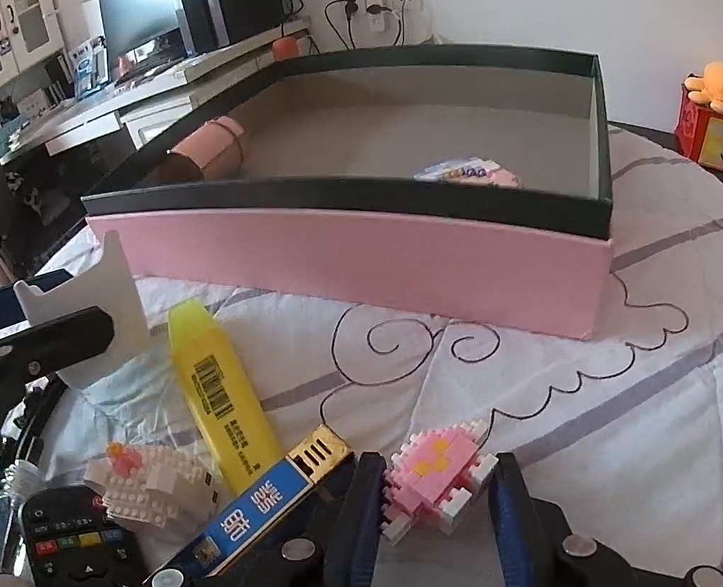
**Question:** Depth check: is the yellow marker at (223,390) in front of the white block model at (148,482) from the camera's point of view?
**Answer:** No

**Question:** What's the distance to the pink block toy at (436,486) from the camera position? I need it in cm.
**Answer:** Approximately 9.5 cm.

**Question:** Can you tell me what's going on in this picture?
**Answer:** A black gripper holds a small pink and white block toy in front of a large open pink box, with a yellow marker, a blue and gold box and other small items lying nearby.

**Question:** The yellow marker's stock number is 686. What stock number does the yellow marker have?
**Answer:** The yellow marker's stock number is 686.

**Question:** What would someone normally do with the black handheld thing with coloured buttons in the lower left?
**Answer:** It looks like a remote control, normally used to operate a TV or similar device from a distance.

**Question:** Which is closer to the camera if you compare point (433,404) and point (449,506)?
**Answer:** Closer: point (449,506)

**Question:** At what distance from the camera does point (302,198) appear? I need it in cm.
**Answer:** Depth: 16.3 cm.

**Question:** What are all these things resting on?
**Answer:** A white cloth with grey stripes and curly dark lines

